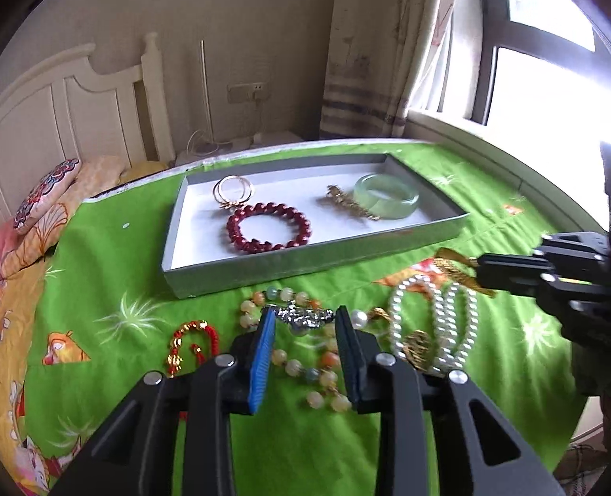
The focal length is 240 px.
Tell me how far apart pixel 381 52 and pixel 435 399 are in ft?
2.957

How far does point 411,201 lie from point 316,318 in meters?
0.182

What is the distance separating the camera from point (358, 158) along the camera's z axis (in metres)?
0.327

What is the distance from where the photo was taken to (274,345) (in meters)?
0.146

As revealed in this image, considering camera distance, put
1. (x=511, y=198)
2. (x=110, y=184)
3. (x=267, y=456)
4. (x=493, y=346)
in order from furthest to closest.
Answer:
(x=110, y=184) → (x=511, y=198) → (x=493, y=346) → (x=267, y=456)

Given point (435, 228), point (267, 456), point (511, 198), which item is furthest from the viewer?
point (511, 198)

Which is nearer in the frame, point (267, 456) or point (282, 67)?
point (267, 456)

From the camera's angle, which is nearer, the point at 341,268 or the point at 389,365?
the point at 389,365

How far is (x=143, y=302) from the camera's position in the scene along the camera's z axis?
164 millimetres

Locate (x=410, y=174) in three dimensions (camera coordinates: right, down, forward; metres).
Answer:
(0.140, -0.100, 0.297)

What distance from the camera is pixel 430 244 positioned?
8.78 inches

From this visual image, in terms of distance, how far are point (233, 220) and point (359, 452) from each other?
208 millimetres

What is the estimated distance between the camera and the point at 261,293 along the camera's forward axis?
17.1cm

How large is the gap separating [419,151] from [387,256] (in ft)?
1.206

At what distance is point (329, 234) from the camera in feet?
0.751

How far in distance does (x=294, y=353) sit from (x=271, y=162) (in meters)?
0.235

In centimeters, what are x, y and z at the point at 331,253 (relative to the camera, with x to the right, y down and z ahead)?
(2.0, 0.4, 18.4)

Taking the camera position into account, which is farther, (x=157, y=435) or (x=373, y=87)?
(x=373, y=87)

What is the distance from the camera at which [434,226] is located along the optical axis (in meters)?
0.203

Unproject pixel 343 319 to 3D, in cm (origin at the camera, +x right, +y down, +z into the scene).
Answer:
(1.7, 3.2, 10.6)

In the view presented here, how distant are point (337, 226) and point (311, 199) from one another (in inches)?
2.24

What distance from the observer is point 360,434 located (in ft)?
0.337

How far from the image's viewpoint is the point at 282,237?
0.223 meters
